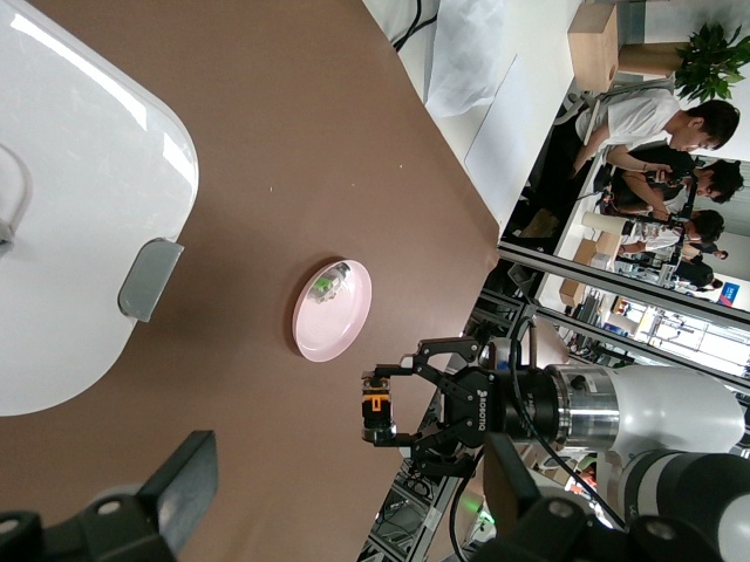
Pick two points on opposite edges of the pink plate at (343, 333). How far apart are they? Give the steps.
Real span ≈ 18.3 cm
Edges: (307, 359), (355, 261)
Span in the image = √((355 − 307)² + (359 − 261)²) = 109 px
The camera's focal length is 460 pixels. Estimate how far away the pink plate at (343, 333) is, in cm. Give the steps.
Distance from the camera = focal length × real span / span in the image = 460 × 18.3 / 109 = 77.2 cm
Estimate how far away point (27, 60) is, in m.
0.25
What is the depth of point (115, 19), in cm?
40.2
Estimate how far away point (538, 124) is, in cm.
126.7
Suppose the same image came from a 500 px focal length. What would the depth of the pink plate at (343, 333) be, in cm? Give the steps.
Distance from the camera = focal length × real span / span in the image = 500 × 18.3 / 109 = 83.9 cm
